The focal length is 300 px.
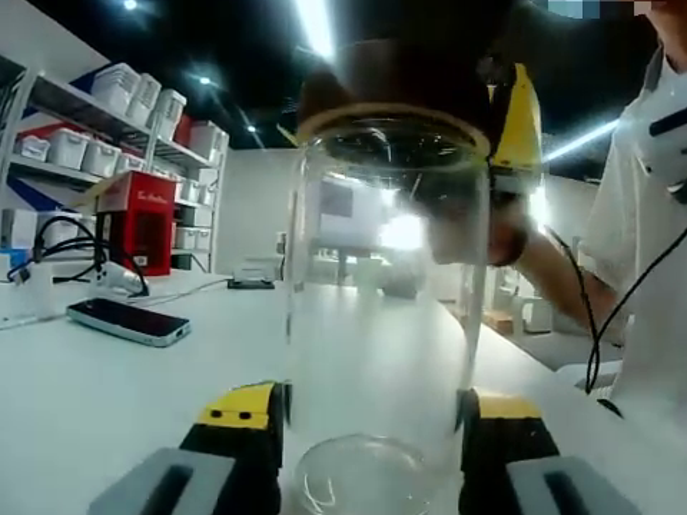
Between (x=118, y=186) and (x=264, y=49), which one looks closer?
(x=118, y=186)

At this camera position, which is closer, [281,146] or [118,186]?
[118,186]

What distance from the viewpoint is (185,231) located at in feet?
8.886

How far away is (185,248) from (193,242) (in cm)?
17.2

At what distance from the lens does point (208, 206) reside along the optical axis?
306.5 cm

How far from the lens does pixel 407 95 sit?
0.080m

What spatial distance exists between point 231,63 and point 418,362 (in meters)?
3.540

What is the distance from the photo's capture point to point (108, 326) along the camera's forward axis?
9.76 inches

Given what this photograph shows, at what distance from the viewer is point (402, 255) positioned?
0.087 m

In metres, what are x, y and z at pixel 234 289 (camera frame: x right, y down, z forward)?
(-0.240, 0.069, 0.631)

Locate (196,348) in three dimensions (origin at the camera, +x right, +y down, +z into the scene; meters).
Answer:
(-0.147, 0.089, 0.267)

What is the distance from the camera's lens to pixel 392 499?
0.269ft

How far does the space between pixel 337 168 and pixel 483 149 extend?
51 millimetres

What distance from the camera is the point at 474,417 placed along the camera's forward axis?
0.273ft

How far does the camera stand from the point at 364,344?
0.286 ft

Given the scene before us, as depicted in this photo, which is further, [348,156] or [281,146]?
[281,146]

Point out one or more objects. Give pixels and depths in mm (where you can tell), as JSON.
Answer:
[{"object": "dark wooden lid", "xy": [391, 82], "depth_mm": 80}, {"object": "white tabletop", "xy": [55, 399]}, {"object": "clear glass coffee can", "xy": [384, 314]}, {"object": "dark phone", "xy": [126, 321], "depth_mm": 269}, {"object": "red box", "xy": [138, 221], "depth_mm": 621}]

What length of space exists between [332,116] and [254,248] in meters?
4.200
